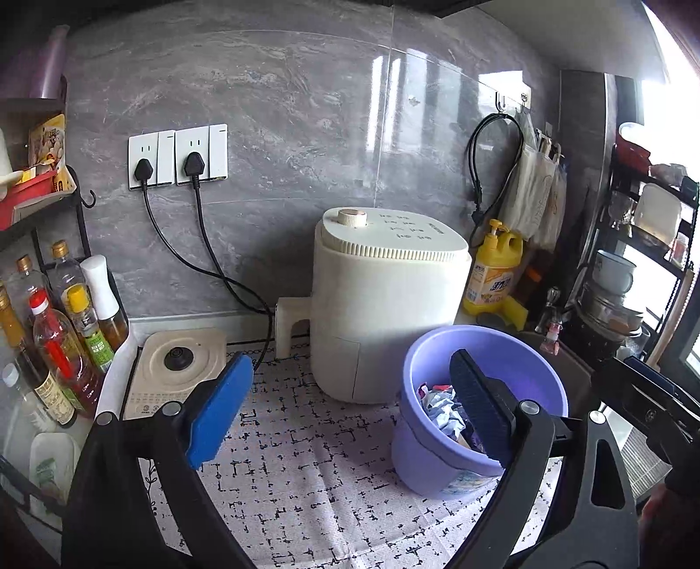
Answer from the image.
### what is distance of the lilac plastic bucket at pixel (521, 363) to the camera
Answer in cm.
28.2 cm or so.

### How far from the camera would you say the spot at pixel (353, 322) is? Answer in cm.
About 31.0 cm.

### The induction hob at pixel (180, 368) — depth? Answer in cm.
I'd estimate 36.3 cm.

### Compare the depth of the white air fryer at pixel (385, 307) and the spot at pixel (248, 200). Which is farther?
The spot at pixel (248, 200) is deeper.

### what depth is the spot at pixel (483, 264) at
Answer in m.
Depth: 0.571 m.

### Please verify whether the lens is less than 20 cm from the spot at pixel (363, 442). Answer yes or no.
No.

